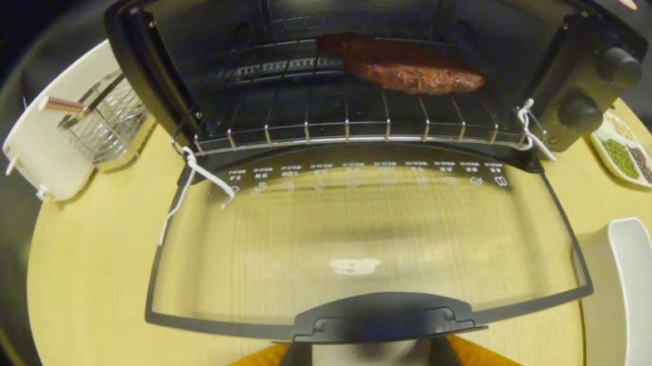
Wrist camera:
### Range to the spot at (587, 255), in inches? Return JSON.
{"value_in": 4.9}

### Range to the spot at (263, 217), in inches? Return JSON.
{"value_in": 6.8}

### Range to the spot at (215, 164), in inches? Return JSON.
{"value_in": 7.4}

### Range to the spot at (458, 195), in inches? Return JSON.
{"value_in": 6.6}

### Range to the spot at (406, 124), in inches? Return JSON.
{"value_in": 6.4}

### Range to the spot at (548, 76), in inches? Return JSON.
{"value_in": 4.5}

